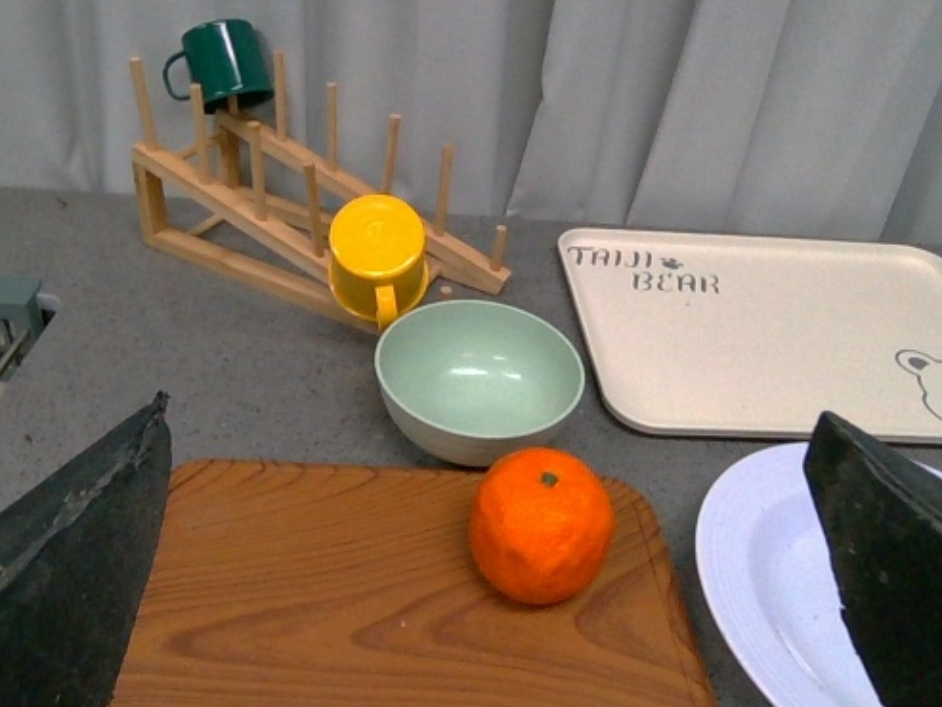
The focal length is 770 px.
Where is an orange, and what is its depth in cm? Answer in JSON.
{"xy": [541, 522], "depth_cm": 37.0}
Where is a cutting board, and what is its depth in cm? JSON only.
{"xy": [318, 606], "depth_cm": 39.8}
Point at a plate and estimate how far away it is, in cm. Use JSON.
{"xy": [763, 555], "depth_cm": 43.3}
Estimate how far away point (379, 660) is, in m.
0.375
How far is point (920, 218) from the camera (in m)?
0.798
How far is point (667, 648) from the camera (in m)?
0.390
